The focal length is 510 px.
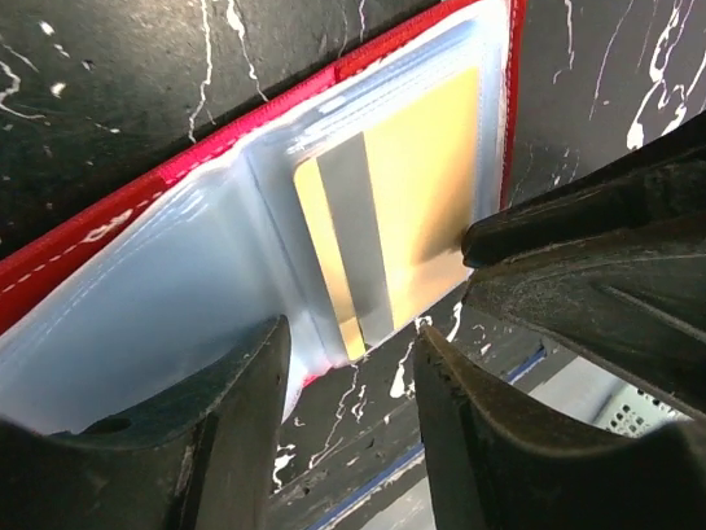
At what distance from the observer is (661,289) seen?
0.131 m

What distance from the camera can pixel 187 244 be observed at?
0.360 ft

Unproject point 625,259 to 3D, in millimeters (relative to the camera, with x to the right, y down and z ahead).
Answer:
(68, -1, 126)

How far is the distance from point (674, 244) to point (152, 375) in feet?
0.421

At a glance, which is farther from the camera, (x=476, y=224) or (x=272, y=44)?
(x=476, y=224)

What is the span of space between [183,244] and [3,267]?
0.033m

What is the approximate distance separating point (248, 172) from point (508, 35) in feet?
0.253

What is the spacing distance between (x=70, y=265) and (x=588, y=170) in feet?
0.723

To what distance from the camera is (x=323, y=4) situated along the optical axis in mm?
103

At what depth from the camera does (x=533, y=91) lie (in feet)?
0.554

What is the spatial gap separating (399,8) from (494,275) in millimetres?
73

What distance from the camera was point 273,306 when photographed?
5.45 inches

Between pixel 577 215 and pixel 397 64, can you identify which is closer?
pixel 397 64

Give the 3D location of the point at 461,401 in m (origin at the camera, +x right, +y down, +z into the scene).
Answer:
(0.018, 0.023, 0.086)

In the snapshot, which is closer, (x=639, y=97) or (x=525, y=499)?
(x=525, y=499)

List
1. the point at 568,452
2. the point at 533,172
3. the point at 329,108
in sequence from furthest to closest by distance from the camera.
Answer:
the point at 533,172 > the point at 329,108 > the point at 568,452

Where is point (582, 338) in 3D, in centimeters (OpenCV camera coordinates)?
(6.7, 2.2, 14.8)

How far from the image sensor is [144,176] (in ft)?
0.323

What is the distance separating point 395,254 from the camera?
0.151 metres

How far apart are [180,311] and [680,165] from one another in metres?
0.136

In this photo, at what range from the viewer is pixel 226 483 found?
0.246 feet

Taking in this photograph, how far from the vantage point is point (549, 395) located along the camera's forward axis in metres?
0.470

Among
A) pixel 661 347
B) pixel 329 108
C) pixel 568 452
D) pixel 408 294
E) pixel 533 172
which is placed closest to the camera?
pixel 568 452
